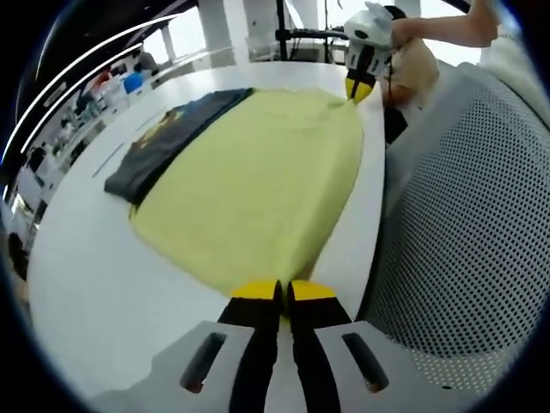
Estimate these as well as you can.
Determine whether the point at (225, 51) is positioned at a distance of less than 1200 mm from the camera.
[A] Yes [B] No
B
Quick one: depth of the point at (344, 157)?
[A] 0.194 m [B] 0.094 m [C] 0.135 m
A
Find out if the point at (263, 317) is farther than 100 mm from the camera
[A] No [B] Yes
A
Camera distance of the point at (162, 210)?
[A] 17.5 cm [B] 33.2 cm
A
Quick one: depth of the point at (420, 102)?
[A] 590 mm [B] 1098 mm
A
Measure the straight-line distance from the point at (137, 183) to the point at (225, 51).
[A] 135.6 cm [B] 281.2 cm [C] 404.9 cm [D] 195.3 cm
C
